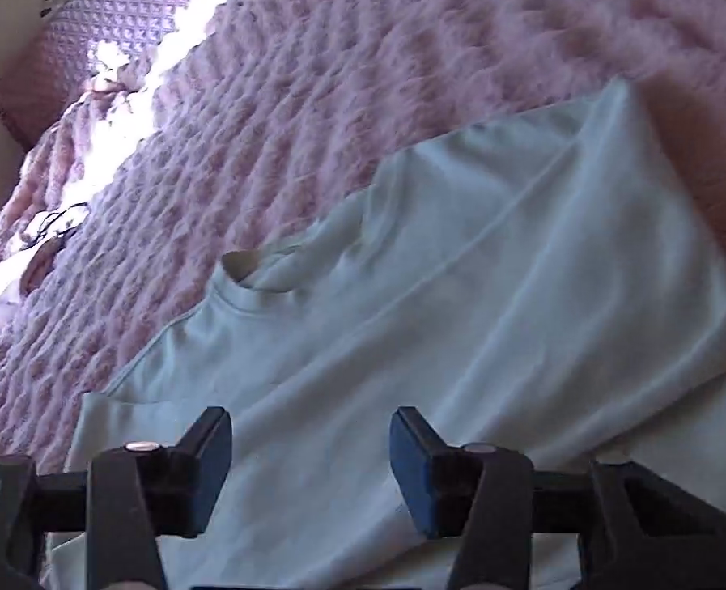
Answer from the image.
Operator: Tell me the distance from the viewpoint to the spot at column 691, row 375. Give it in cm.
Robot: 20.6 cm.
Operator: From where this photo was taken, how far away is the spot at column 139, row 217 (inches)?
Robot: 36.5 in.
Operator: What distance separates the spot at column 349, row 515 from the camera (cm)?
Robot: 26.8 cm.
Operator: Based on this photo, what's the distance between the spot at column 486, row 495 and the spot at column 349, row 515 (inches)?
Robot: 8.0 in.
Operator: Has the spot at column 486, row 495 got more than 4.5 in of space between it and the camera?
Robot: No.
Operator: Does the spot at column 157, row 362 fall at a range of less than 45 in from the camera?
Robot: Yes.
